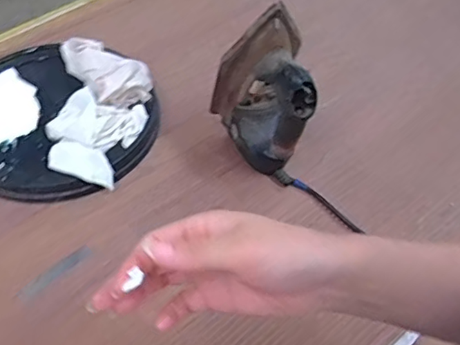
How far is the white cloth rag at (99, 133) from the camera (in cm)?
80.5
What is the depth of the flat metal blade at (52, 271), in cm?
73.0
